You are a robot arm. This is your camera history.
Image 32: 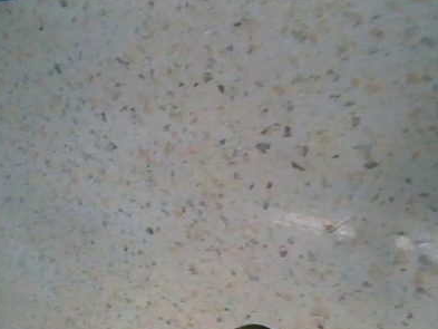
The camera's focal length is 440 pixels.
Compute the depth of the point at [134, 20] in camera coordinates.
14.3cm.
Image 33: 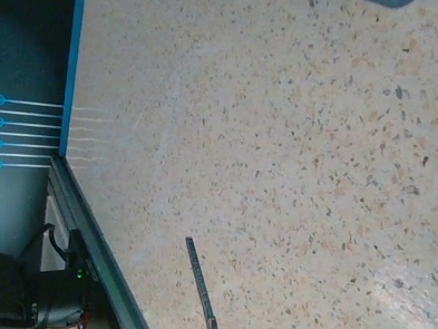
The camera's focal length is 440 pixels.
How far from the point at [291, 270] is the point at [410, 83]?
10.6cm.
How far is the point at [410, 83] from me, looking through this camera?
16.7cm.
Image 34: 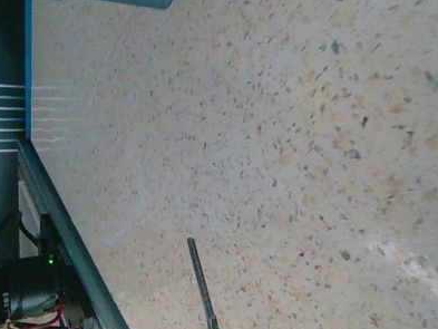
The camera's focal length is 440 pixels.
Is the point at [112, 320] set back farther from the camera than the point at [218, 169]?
Yes.
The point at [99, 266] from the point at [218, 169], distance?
23.4cm.
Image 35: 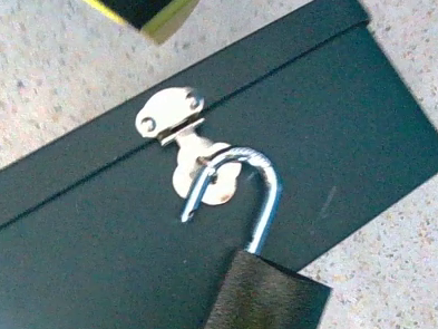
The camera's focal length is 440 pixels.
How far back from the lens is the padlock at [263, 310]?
11.8cm.
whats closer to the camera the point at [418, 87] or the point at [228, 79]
The point at [228, 79].
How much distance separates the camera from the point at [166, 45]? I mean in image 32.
13.8cm.
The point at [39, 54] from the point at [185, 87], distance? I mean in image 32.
7.9cm.
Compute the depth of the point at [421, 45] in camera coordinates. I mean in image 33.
16.4cm.
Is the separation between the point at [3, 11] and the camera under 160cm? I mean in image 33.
Yes.
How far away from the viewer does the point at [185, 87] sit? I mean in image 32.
13.9cm.
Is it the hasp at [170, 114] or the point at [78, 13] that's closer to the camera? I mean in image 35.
The hasp at [170, 114].
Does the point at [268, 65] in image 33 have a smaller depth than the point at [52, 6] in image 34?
Yes.
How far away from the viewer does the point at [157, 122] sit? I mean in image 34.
28.2cm.
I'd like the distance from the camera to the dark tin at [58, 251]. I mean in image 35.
12.8cm.
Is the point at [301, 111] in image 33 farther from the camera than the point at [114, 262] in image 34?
No.
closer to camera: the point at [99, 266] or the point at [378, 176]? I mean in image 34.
The point at [378, 176].
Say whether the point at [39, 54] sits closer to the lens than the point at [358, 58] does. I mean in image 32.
No.
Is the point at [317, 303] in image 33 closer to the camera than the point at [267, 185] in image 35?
No.
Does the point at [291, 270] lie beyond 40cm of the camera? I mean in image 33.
No.
